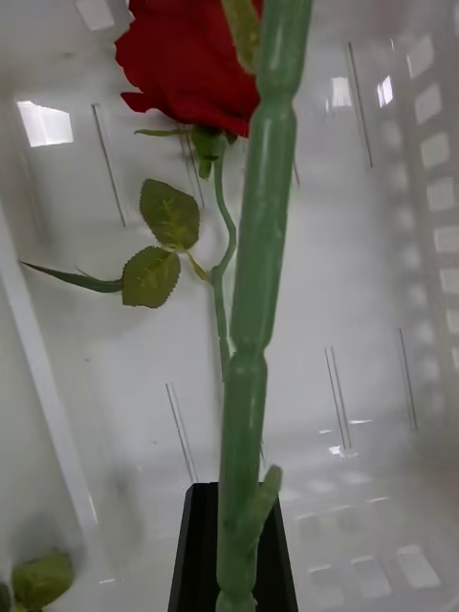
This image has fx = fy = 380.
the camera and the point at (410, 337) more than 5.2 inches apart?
Yes
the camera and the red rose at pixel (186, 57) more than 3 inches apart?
Yes
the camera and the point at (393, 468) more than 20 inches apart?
No
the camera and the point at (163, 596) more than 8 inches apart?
Yes
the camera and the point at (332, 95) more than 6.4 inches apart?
Yes
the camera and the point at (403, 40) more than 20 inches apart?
No
